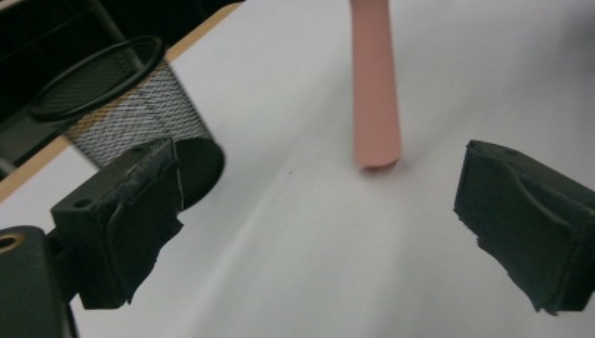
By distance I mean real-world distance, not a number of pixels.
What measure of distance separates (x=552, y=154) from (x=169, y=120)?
0.761ft

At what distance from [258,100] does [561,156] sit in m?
0.241

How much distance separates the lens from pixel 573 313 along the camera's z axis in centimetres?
13.1

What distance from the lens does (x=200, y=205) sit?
0.236 m

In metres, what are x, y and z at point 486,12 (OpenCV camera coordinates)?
(0.190, -0.157, 0.321)

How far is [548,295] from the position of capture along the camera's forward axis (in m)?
0.068

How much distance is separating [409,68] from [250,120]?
15.0cm

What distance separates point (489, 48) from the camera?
0.276 meters

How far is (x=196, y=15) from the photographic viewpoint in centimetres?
172.6

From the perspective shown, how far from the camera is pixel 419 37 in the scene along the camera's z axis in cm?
32.0

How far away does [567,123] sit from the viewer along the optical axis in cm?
19.8

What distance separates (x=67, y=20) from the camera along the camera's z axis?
1462 mm

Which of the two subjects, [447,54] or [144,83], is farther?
[447,54]

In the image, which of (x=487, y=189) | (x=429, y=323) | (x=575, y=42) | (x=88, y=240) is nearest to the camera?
(x=88, y=240)

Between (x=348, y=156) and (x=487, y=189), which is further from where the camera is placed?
(x=348, y=156)

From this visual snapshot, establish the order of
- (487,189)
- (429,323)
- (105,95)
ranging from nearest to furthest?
1. (487,189)
2. (429,323)
3. (105,95)

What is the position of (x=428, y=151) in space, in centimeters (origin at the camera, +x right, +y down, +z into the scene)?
(8.7, -1.1, 21.2)

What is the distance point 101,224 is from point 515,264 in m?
0.093

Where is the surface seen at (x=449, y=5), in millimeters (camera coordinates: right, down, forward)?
(169, -182, 354)

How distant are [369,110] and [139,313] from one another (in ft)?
0.601

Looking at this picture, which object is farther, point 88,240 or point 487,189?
point 487,189

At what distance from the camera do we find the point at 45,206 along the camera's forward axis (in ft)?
0.962

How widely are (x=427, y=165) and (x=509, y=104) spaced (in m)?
0.080
